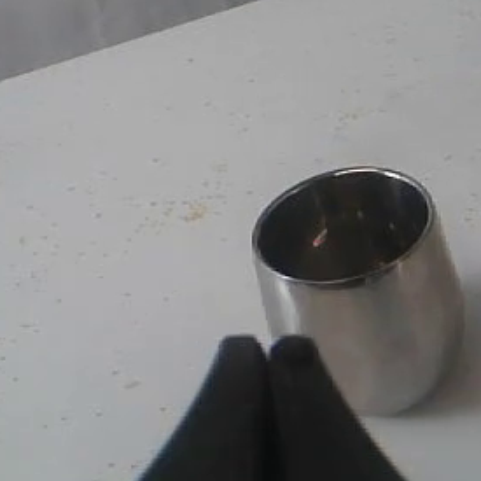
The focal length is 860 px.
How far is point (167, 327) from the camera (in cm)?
40.1
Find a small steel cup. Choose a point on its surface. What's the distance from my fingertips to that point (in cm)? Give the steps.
Where the fingertips would meet: at (266, 399), depth ~ 12.0 cm
Small steel cup: at (361, 284), depth ~ 28.6 cm
Forward = object depth - fingertip depth = 28.6 - 12.0 = 16.6 cm
Right of the fingertips ~ 3.4 cm
Down from the fingertips ~ 0.6 cm
Distance = sqrt(forward**2 + right**2 + down**2) = sqrt(16.6**2 + 3.4**2 + 0.6**2) = 17.0 cm
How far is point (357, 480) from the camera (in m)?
0.08
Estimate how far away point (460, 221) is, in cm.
40.9
